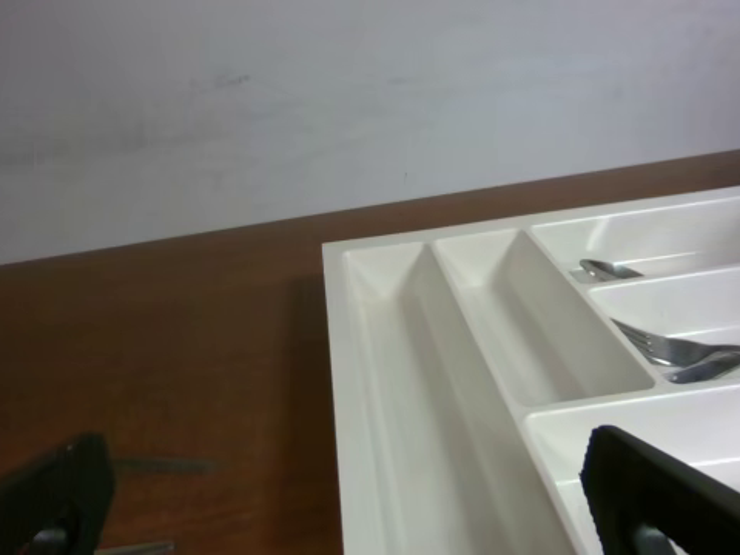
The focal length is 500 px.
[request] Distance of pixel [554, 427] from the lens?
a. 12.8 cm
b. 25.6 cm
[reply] b
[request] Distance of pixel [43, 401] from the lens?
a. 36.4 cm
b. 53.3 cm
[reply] a
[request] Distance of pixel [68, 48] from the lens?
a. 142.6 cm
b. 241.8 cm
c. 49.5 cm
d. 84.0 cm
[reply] c
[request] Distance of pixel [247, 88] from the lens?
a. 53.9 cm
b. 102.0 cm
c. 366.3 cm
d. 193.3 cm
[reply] a
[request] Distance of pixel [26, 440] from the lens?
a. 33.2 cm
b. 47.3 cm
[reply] a
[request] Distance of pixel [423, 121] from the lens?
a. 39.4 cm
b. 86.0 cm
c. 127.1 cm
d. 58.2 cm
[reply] d
